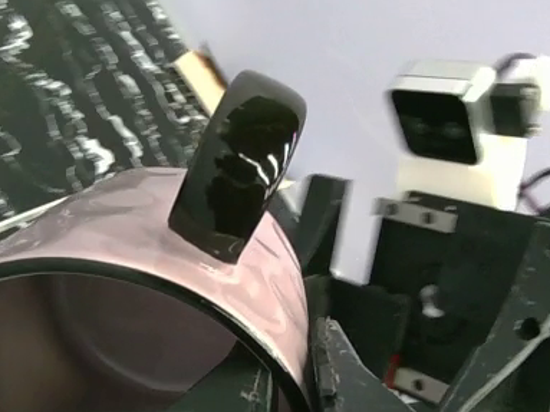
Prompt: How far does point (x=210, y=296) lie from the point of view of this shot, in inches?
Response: roughly 3.9 inches

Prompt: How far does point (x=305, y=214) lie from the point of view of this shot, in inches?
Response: roughly 11.0 inches

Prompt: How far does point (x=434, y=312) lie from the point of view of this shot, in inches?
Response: roughly 10.0 inches

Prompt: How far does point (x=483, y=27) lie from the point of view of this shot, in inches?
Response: roughly 28.0 inches

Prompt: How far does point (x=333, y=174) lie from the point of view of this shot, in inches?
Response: roughly 33.6 inches

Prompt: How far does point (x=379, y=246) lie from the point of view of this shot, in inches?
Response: roughly 11.0 inches

